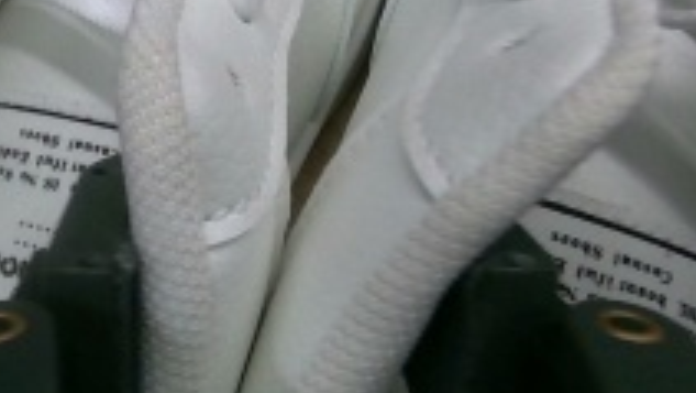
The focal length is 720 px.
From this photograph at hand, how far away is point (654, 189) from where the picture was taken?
4.89 inches

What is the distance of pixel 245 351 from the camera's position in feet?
0.286

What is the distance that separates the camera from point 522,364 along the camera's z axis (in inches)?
3.28

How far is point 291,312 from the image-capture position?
0.087 meters

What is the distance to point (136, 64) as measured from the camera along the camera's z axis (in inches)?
3.21

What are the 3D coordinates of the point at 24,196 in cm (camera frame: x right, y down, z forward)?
(-5.5, 0.0, 11.5)

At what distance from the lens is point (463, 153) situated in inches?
3.31

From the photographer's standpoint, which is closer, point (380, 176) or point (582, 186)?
point (380, 176)

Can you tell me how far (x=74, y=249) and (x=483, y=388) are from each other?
47 millimetres

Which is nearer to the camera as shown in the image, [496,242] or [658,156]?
[496,242]

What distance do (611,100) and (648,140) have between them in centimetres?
4.8

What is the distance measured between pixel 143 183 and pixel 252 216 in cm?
1.5

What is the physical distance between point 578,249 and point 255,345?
0.059 meters

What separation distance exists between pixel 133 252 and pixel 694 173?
91mm

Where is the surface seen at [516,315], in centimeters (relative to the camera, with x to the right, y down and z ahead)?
(1.7, 1.3, 8.2)

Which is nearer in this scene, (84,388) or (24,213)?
(84,388)

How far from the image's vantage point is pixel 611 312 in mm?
81

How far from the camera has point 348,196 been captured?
9.0 centimetres

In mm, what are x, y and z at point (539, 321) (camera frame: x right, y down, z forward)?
(20, 13, 82)

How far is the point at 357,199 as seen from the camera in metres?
0.089

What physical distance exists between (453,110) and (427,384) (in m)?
0.033
